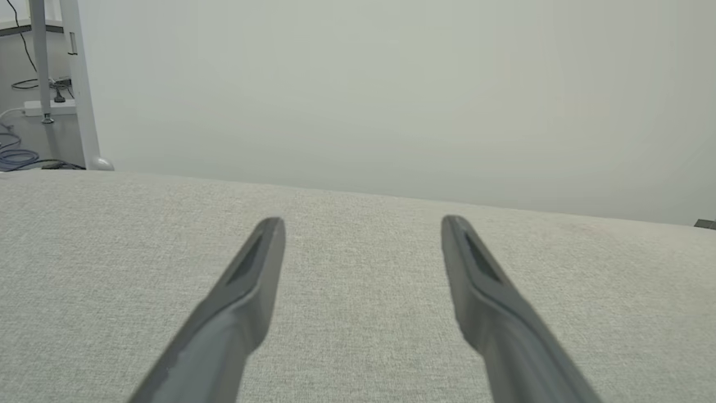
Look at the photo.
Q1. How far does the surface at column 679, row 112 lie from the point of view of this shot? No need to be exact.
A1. Roughly 67 cm.

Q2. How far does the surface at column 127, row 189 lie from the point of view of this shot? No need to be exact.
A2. Roughly 41 cm.

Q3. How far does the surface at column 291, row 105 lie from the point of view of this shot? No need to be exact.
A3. Roughly 66 cm.

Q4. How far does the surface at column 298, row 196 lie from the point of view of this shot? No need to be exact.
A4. Roughly 45 cm.

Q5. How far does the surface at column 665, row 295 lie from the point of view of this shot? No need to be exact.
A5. Roughly 38 cm.

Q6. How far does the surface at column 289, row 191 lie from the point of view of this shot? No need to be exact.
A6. Roughly 46 cm.

